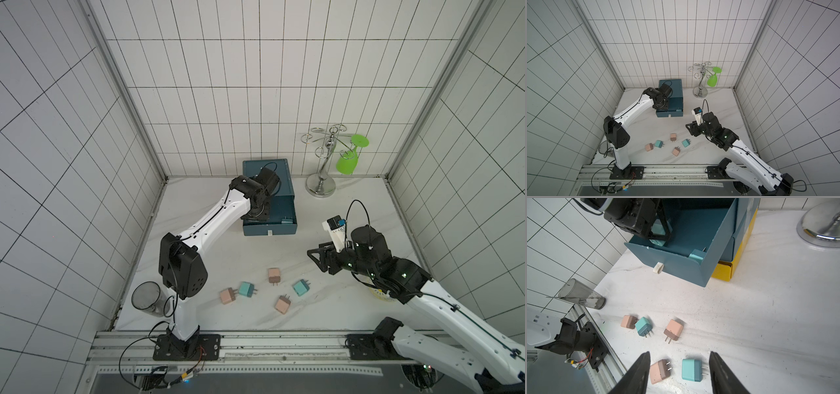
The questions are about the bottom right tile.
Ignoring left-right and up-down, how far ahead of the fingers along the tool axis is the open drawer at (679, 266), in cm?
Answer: 11.2
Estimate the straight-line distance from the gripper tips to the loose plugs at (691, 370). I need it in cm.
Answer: 19.9
